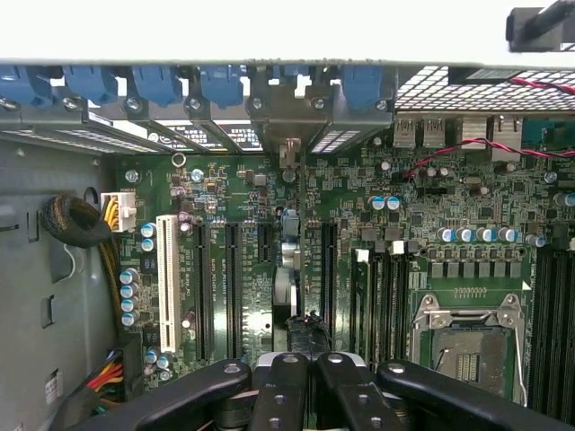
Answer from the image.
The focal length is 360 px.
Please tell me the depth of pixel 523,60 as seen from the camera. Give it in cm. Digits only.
7.8

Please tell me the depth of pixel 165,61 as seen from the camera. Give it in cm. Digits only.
7.7

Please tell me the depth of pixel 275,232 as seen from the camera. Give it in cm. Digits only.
22.8

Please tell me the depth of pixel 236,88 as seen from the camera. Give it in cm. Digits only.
10.6

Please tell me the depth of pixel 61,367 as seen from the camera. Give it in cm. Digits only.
18.1

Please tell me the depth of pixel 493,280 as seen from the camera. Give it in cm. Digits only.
23.4

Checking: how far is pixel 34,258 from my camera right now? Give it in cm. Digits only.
16.2

